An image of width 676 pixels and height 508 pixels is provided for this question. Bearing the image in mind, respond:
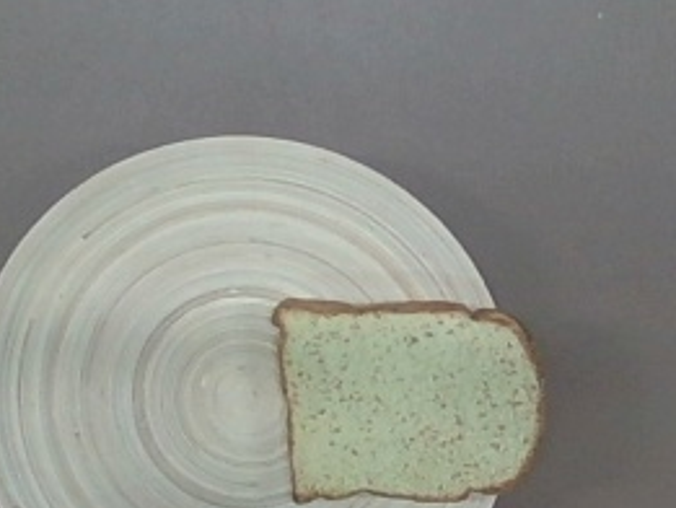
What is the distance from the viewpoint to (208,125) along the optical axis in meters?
0.562

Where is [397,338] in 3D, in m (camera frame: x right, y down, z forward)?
(0.032, 0.046, 0.535)

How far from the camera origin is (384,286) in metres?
0.552

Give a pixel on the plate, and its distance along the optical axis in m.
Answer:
(128, 444), 0.570 m

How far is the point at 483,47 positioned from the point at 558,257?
0.401 ft

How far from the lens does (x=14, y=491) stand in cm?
54.8

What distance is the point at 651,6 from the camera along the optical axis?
0.560 meters

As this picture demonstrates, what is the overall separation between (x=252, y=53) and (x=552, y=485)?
30.4 cm

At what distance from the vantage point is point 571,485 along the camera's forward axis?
1.952ft

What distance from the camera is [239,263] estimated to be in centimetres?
55.7

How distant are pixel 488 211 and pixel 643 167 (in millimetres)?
89

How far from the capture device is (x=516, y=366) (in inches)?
20.48

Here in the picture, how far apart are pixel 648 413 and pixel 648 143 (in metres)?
0.155

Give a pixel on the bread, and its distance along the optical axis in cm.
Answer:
[407,400], 53.7 cm

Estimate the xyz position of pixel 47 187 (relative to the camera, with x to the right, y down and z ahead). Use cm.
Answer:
(-16.1, -3.5, 56.4)

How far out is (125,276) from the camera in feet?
1.812
